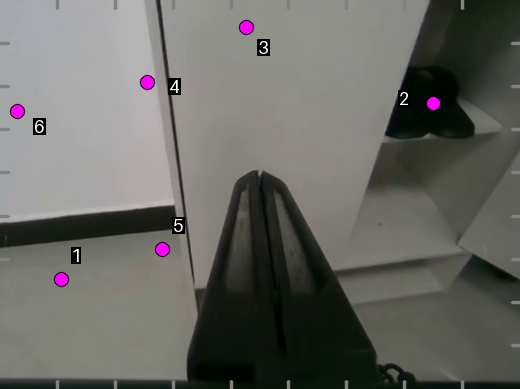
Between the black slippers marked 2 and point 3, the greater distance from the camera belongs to the black slippers marked 2.
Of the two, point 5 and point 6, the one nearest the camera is point 6.
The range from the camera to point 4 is 62.6 cm.
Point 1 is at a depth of 74.5 cm.
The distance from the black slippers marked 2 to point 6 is 72.7 cm.
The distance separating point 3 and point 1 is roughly 69.2 cm.
